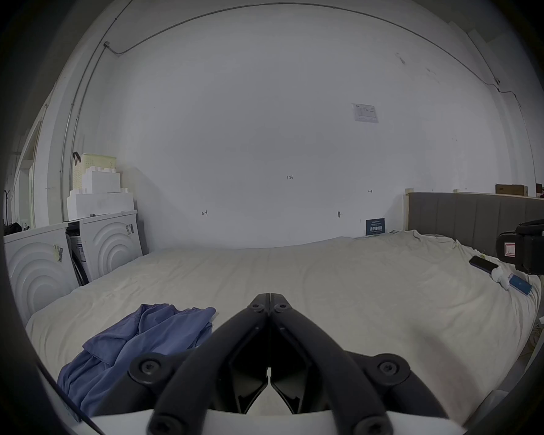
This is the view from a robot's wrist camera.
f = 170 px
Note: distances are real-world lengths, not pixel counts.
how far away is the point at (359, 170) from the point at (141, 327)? 146.2 cm
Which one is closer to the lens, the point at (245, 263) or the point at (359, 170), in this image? The point at (245, 263)
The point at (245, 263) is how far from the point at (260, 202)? 48.4 cm
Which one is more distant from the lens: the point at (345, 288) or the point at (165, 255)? The point at (165, 255)
